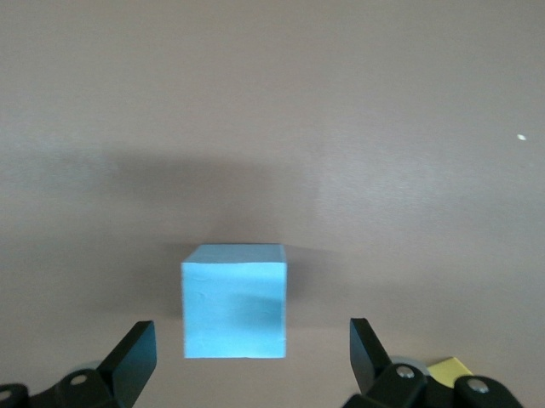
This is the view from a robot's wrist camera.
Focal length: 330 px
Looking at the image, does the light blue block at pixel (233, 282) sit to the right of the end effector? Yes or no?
no
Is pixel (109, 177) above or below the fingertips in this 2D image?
above
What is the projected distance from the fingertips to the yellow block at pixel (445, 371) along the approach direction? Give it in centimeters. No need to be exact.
8 centimeters
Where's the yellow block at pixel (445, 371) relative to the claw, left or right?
right
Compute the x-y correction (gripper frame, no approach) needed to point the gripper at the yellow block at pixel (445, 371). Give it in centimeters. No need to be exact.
14 centimeters right; 8 centimeters down
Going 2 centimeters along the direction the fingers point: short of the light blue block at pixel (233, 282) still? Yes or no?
yes
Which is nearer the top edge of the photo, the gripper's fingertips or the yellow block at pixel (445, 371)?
the gripper's fingertips
